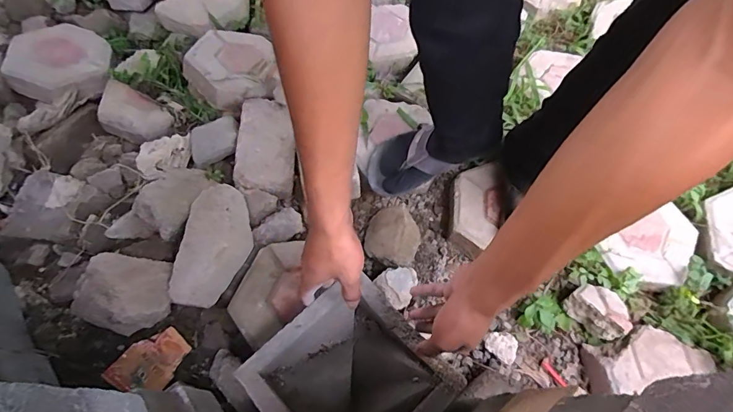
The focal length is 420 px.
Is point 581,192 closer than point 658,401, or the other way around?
point 658,401

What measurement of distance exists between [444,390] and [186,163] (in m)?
0.604

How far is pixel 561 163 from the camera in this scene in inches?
11.99

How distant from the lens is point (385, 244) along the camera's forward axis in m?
0.684

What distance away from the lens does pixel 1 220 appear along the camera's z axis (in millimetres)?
728

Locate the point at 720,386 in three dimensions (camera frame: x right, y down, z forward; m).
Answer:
(0.157, 0.080, 0.185)

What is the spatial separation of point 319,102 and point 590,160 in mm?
198

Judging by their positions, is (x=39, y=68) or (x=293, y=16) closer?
(x=293, y=16)

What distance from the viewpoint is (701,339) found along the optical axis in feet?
2.242

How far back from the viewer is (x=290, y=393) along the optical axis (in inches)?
20.79

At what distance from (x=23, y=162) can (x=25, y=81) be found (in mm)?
166

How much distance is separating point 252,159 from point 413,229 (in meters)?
0.320

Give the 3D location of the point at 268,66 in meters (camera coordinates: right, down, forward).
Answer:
(-0.208, -0.298, 0.893)

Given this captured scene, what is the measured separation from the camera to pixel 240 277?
671mm

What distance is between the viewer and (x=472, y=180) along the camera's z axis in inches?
29.69

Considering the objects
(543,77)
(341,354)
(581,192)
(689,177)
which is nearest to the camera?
(689,177)

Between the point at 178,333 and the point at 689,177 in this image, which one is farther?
the point at 178,333

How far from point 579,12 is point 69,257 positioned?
1.204m

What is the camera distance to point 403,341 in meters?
0.528

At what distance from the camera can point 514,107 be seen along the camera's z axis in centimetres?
86.9

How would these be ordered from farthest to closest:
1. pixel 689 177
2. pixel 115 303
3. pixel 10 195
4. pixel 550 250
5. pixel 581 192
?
pixel 10 195
pixel 115 303
pixel 550 250
pixel 581 192
pixel 689 177

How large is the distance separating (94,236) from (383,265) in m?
0.511

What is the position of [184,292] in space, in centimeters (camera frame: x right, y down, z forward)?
(-26.9, 12.9, 61.9)
